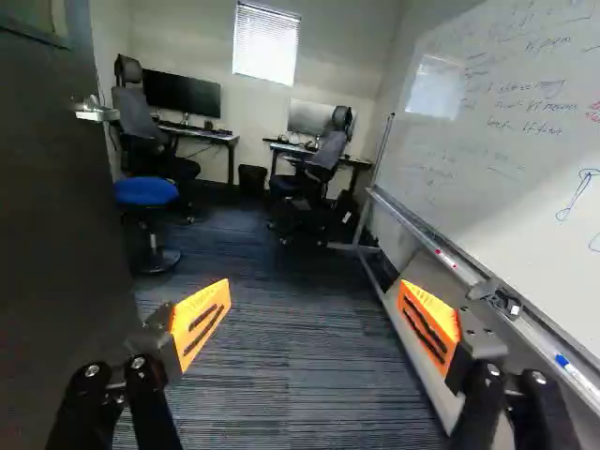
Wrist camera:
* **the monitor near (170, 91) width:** 0.36 m.
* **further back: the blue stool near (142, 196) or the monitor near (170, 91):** The monitor.
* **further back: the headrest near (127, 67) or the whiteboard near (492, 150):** The headrest.
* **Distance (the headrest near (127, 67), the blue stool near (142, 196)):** 1.25 m.
